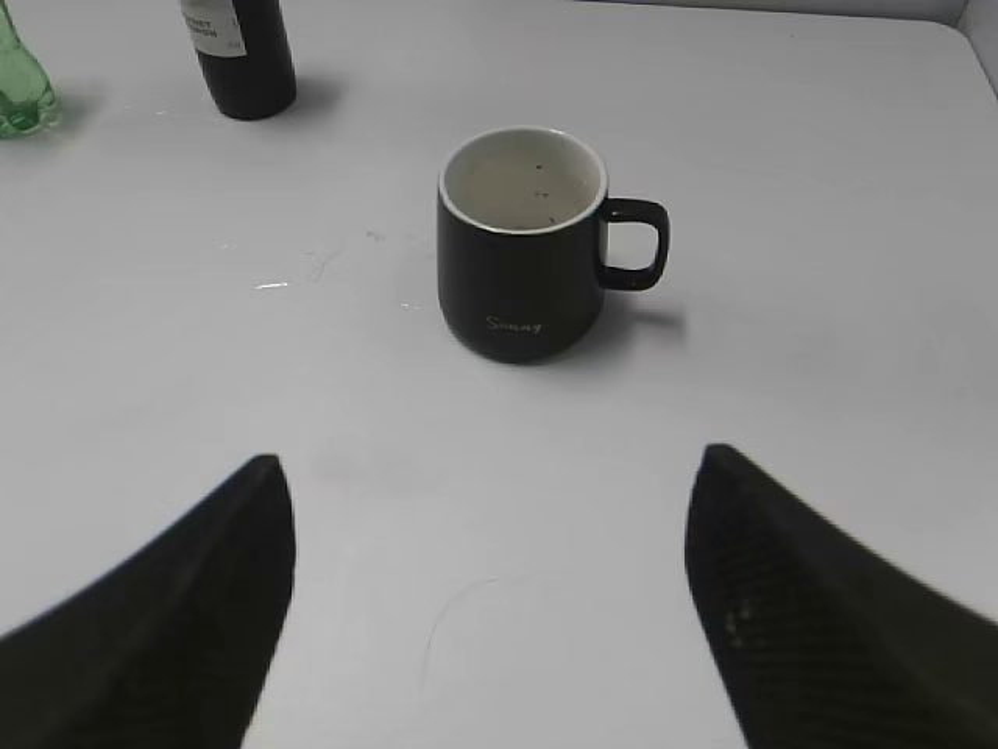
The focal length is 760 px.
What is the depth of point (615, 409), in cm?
37.6
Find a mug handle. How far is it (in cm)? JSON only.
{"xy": [618, 209], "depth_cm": 35.4}
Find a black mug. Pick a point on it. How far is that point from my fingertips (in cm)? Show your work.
Where the fingertips would meet: at (495, 506), depth ≈ 12.1 cm
Black mug: at (524, 209), depth ≈ 41.6 cm
Ahead = object depth - fingertip depth = 41.6 - 12.1 = 29.5 cm
Right of the fingertips ≈ 1.3 cm
Down from the fingertips ≈ -10.0 cm
Distance = √(ahead² + right² + down²) = √(29.5² + 1.3² + (-10.0)²) = 31.2 cm
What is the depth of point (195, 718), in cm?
8.3
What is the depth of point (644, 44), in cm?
57.4
